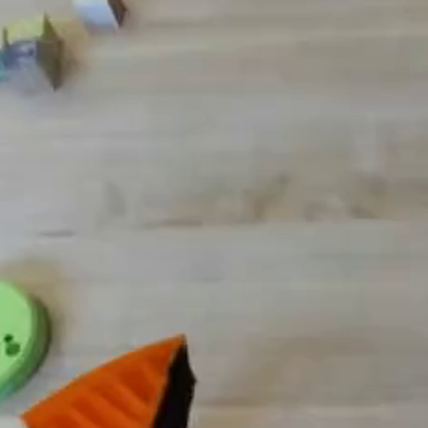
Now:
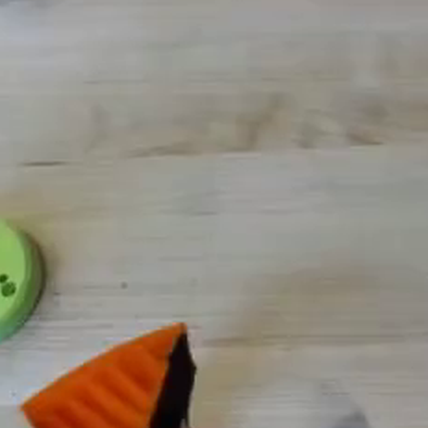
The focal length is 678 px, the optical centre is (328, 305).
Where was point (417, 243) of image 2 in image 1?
[418, 309]
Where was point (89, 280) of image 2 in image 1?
[94, 342]
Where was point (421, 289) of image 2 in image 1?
[422, 353]
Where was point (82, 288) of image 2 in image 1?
[86, 349]
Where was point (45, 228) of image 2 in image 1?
[53, 293]
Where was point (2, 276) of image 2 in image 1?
[8, 337]
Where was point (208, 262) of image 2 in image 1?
[212, 325]
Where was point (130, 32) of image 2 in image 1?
[148, 118]
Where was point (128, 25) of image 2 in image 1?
[147, 111]
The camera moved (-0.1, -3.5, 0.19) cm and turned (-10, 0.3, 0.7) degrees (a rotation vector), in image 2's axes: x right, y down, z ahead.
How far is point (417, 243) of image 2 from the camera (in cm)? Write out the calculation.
In image 1: (418, 309)
Lens distortion: small
Without the rotation = (418, 309) rotated by (10, -0.3, -0.7) degrees = (415, 189)
Disparity in y = 189 - 243 = -54 px
Pixels from centre = 189 - 305 = -116 px
Depth = (focal length · move down - pixels from centre · move ahead) / disparity = (678 · (-3.5) - (-116) · 0.19) / (-54) = (-2373 - (-22.04)) / (-54) = -2350.96 / (-54) = 43.5 cm
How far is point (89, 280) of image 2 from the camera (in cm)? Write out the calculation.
In image 1: (94, 342)
Lens distortion: small
Without the rotation = (94, 342) rotated by (10, -0.3, -0.7) degrees = (88, 226)
Disparity in y = 226 - 280 = -54 px
Pixels from centre = 226 - 305 = -79 px
Depth = (focal length · move down - pixels from centre · move ahead) / disparity = (678 · (-3.5) - (-79) · 0.19) / (-54) = (-2373 - (-15.01)) / (-54) = -2357.99 / (-54) = 43.7 cm
